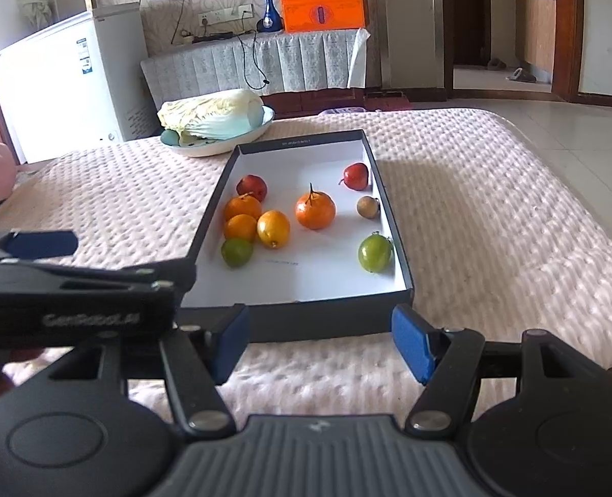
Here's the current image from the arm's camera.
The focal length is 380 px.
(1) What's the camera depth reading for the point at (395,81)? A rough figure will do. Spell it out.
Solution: two hundred eight centimetres
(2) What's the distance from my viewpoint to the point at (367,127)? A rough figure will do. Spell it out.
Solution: sixty centimetres
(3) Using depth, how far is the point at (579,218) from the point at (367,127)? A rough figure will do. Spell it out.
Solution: thirty-seven centimetres
